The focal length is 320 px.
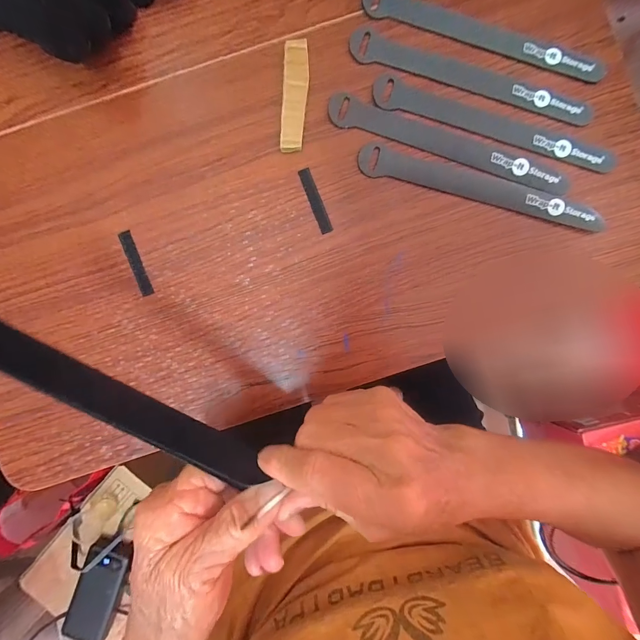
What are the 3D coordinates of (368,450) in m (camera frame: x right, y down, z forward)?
(0.023, 0.063, 0.156)

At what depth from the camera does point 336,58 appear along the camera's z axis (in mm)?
259

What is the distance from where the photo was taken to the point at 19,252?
0.262 m

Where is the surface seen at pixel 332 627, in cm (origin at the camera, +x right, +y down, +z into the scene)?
(0.8, 19.3, 20.3)

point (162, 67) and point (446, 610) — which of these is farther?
point (162, 67)

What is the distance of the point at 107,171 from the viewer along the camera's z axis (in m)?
0.263

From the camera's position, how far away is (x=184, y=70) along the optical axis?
26.1cm

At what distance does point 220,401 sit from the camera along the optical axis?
10.33 inches

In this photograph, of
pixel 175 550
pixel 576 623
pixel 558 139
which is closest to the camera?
pixel 175 550

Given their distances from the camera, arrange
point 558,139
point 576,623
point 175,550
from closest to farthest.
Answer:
point 175,550
point 576,623
point 558,139

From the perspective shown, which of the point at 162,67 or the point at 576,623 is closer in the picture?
the point at 576,623

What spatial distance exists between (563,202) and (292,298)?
22.6 cm

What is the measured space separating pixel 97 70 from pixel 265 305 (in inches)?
9.19

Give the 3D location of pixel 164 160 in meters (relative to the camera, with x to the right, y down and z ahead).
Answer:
(-0.127, -0.130, 0.263)

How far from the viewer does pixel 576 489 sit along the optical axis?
211 mm

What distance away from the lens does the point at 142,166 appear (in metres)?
0.262

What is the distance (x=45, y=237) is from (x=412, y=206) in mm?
300

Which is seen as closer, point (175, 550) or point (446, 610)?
point (175, 550)

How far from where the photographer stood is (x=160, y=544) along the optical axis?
0.152m

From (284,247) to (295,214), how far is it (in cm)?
2.9

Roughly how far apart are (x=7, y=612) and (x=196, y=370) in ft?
2.771

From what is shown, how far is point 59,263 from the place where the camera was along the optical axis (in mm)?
265

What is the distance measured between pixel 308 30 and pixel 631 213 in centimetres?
30.1
